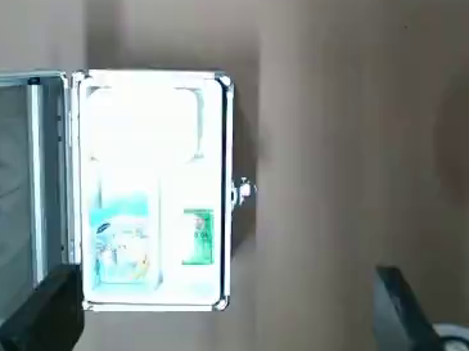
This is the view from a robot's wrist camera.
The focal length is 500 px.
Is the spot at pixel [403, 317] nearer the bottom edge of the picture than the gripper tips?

yes

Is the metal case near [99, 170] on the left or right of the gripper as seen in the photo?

left

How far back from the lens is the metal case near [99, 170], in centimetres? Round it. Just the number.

54

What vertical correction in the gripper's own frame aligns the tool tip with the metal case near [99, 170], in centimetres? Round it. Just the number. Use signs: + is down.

6

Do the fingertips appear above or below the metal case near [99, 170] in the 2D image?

below

